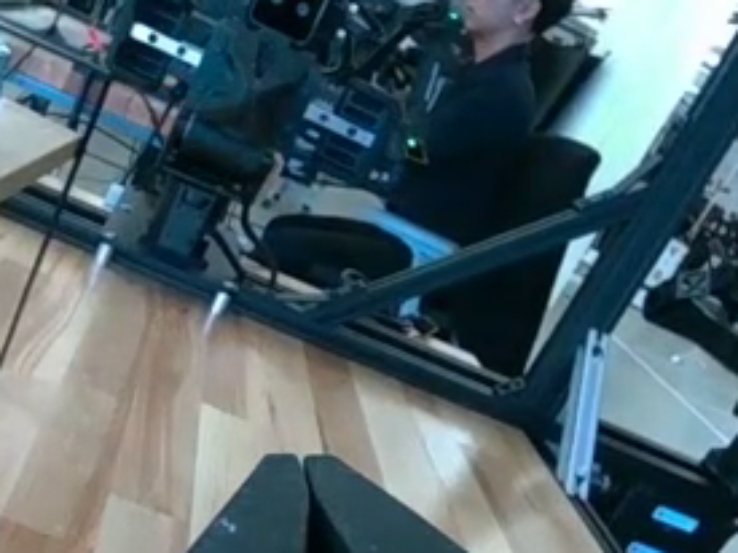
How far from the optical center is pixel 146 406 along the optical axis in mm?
517

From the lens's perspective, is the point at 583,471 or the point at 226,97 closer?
the point at 226,97

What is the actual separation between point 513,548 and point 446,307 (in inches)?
17.16

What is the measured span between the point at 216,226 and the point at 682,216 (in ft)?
1.360

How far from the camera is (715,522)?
954 millimetres

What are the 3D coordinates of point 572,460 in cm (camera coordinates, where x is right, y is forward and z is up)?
(17.4, 78.9, -16.2)

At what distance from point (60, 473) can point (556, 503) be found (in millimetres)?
438

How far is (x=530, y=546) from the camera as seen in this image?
0.606 metres

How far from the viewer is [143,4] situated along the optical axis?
0.560 meters

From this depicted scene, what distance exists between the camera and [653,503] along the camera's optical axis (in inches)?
36.69

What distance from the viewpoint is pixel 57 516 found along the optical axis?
14.84 inches

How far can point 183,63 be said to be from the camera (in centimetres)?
57.0

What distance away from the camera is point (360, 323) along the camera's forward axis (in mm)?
868

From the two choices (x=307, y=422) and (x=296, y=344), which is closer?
(x=307, y=422)

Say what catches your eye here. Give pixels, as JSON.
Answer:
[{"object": "person", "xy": [492, 71]}]

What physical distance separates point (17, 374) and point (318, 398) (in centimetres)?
25.9

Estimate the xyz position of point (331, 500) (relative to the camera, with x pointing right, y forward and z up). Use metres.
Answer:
(-0.004, 0.089, -0.023)

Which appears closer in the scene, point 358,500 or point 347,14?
point 358,500
